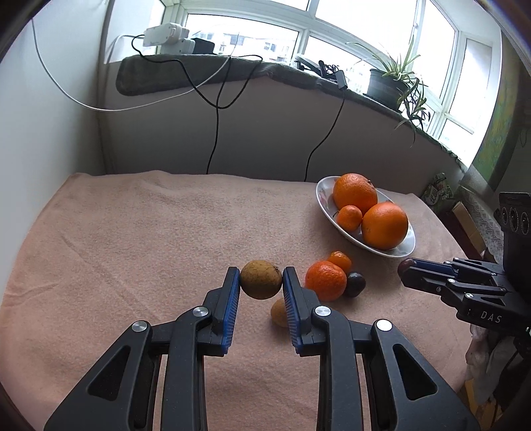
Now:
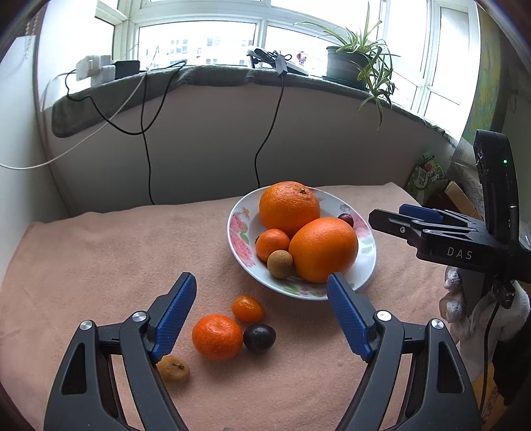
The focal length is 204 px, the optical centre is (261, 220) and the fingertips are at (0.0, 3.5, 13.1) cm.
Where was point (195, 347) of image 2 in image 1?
[313, 288]
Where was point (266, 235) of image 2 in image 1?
[349, 208]
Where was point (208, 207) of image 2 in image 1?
[284, 185]
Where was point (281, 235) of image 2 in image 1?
[358, 210]
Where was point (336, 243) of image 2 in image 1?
[398, 221]
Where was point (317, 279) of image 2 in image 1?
[383, 247]
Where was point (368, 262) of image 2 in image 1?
[410, 241]
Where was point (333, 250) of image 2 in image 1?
[396, 226]
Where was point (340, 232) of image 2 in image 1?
[400, 213]
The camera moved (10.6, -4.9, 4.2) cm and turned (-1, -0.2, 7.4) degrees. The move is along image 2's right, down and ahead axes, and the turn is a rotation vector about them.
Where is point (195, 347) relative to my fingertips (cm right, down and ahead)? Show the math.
In image 1: (313, 288)
Lens distortion: too large to triangulate
Depth by eye ≈ 13.1 cm
Right of the camera ≈ -5.1 cm
Down from the camera ≈ 9.9 cm
From the fingertips = (right, down, depth) - fingertips = (-5.1, 9.9, 13.1) - (0.0, 3.5, 13.1) = (-5.1, 6.4, 0.0) cm
Is that point where the fingertips would close? no
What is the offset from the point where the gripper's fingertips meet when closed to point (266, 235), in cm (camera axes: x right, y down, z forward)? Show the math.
In image 1: (349, 208)
Lens distortion: too large to triangulate
Depth by eye ≈ 20.4 cm
Right of the camera = (x - centre x) * depth / focal length = (266 - 261) * 20.4 / 204 = 0.5 cm
Down from the camera = (y - centre y) * depth / focal length = (235 - 220) * 20.4 / 204 = 1.5 cm
From the fingertips = (right, down, depth) - fingertips = (0.5, 1.5, 20.4) - (0.0, 3.5, 13.1) = (0.5, -2.0, 7.3) cm
Is that point where the fingertips would close? no
